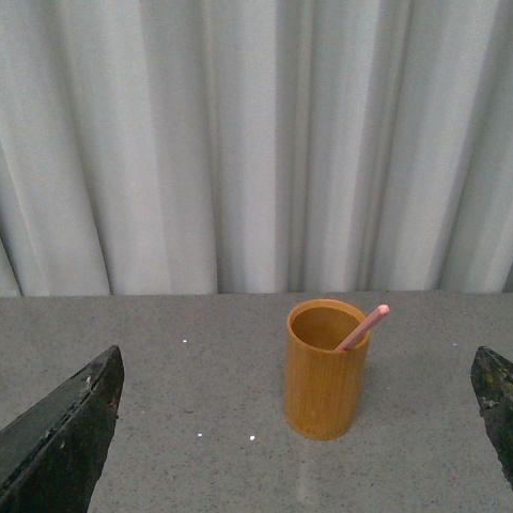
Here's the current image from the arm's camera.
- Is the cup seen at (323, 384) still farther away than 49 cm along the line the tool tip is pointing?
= No.
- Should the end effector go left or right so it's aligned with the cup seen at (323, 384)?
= right
